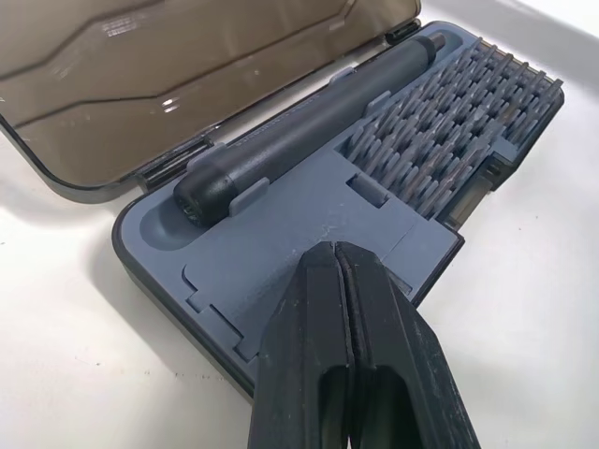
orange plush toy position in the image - not visible
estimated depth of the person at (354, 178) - person not visible
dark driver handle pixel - (309, 123)
